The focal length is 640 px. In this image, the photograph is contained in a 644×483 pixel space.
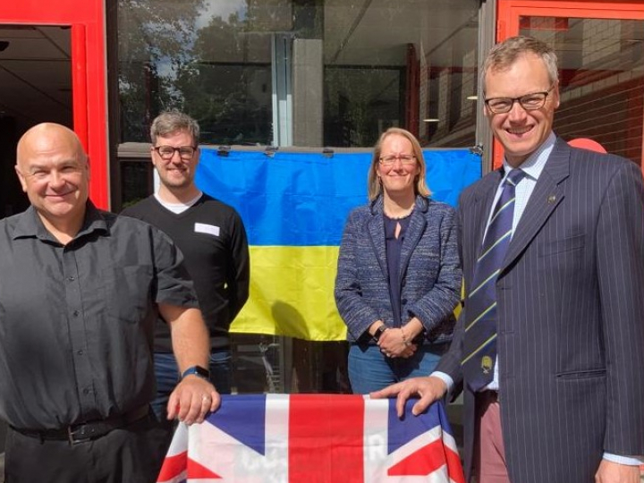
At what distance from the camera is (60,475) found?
2.12 m

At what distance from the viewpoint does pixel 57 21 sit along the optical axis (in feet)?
12.5

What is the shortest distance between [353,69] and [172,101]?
1229 millimetres

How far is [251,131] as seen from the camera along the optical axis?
13.9 ft

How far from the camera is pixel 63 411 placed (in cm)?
208

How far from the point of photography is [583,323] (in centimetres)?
177

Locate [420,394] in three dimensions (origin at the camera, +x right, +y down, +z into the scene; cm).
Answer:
(32, 50, 209)

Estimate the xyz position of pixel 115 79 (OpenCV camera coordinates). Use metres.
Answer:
(-1.27, -1.00, 3.99)

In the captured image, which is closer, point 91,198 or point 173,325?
point 173,325

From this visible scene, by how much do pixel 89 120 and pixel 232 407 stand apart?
2.47m

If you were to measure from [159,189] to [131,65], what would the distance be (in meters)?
1.07

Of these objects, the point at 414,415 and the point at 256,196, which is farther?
the point at 256,196

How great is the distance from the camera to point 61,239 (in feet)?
7.18

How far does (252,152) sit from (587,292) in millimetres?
2701

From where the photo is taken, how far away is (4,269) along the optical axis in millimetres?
2123

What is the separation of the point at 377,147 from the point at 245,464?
1870 millimetres

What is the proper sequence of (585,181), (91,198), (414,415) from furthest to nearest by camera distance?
(91,198), (414,415), (585,181)

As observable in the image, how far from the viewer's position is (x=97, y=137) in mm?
3906

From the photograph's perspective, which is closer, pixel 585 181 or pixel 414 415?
pixel 585 181

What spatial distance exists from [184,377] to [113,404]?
0.82 feet

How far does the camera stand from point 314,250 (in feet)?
13.4

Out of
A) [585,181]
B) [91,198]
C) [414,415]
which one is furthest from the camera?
[91,198]

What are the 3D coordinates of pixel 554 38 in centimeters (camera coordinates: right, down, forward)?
(152, -133, 417)
